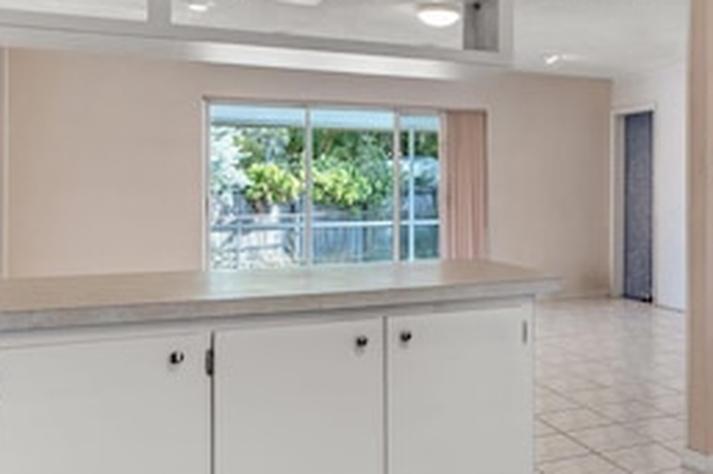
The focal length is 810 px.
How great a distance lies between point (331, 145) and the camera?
8.02m

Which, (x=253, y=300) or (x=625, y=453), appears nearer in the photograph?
(x=253, y=300)

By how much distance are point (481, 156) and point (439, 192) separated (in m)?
0.58

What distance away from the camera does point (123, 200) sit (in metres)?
7.52

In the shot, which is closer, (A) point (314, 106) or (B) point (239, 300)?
(B) point (239, 300)

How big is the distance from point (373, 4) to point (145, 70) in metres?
5.06

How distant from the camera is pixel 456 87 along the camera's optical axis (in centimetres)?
813

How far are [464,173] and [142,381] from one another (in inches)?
253

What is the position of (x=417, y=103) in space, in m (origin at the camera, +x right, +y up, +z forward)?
(0.63, 1.33, 8.07)

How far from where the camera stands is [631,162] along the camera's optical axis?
28.6 feet

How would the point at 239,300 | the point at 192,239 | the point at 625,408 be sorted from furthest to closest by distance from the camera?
the point at 192,239 → the point at 625,408 → the point at 239,300

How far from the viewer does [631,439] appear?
3.90 meters

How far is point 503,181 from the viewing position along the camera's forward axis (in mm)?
8440

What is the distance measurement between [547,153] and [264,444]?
679cm

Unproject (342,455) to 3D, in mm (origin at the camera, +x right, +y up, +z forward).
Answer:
(-17, -604, 2380)

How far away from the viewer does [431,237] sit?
839 cm

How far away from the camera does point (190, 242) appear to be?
301 inches

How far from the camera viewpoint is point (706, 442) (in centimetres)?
340

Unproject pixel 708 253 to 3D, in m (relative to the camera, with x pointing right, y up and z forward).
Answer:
(1.54, -0.08, 3.34)

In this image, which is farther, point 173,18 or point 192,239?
point 192,239

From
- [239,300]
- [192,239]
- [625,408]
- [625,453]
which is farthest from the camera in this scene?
[192,239]

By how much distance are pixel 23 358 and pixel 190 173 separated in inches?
219

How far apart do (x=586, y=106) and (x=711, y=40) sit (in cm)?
548
